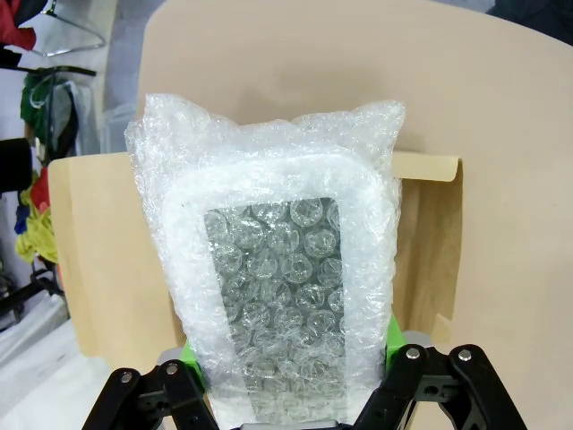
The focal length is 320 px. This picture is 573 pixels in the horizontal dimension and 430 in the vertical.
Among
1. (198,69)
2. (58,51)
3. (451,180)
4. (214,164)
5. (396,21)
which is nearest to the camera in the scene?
(214,164)

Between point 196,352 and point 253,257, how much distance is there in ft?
0.144

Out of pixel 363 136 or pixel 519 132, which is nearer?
pixel 363 136

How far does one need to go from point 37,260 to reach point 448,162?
1.803m

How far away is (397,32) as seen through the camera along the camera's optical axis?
0.227m

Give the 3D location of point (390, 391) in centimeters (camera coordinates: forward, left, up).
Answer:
(8.0, -2.9, -4.9)

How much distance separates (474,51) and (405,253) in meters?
0.188

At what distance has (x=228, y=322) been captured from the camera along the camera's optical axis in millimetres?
101

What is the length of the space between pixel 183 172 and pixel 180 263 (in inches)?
1.10

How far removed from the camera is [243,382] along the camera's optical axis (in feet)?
0.354

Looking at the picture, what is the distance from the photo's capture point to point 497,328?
0.270 metres

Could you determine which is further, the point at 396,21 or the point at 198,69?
the point at 198,69

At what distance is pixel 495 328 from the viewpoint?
0.270 m

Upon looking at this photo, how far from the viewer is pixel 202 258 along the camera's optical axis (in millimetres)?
95

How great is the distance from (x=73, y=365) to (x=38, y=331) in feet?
1.072

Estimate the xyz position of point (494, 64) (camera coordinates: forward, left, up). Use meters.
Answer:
(0.218, -0.176, 0.134)

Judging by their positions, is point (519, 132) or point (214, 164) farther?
point (519, 132)

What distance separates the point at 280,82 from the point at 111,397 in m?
0.245

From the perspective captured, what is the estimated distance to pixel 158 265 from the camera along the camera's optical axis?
0.686 feet

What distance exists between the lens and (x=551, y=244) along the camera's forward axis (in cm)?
24.2

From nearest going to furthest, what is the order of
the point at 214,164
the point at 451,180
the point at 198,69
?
the point at 214,164 → the point at 451,180 → the point at 198,69

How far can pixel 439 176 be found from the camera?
164mm

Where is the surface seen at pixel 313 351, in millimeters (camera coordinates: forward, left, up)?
(104, -8, -44)
